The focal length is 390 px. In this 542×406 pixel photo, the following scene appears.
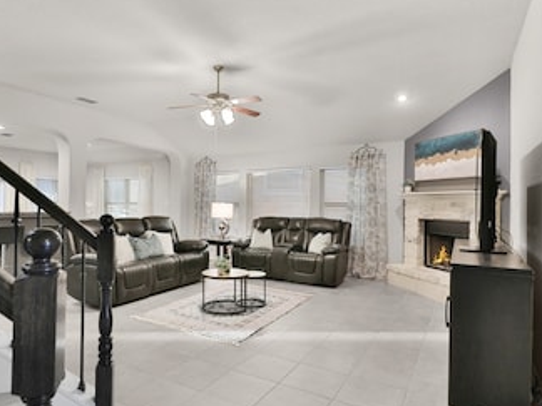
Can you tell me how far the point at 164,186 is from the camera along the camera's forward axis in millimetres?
8537

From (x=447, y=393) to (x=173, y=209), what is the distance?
252 inches

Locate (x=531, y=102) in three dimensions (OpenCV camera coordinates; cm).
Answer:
(187, -74, 309)

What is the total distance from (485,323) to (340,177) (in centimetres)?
507

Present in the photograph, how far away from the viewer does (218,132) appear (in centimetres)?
694

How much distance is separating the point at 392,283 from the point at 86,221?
15.1ft

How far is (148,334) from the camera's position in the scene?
3.54 meters

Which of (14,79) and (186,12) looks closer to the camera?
(186,12)

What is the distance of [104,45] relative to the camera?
362cm

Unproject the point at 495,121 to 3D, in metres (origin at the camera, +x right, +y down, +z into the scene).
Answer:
(2.54, -0.95, 4.82)

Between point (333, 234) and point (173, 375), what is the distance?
4165 mm

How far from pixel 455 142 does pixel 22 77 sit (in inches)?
213

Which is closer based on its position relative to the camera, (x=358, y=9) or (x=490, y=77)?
(x=358, y=9)

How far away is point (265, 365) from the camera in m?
3.00

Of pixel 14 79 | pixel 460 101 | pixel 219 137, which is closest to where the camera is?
pixel 14 79

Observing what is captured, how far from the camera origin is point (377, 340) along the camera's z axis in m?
3.67

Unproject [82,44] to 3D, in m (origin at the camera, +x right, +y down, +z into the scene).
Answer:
(-1.82, -1.52, 3.57)

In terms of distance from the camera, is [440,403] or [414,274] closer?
[440,403]

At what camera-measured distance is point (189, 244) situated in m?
6.00

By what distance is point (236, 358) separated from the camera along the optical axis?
3101 mm

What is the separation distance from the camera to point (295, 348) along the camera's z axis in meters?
3.37

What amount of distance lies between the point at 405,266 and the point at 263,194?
307 cm

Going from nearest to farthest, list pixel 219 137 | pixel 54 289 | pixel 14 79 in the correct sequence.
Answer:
pixel 54 289, pixel 14 79, pixel 219 137
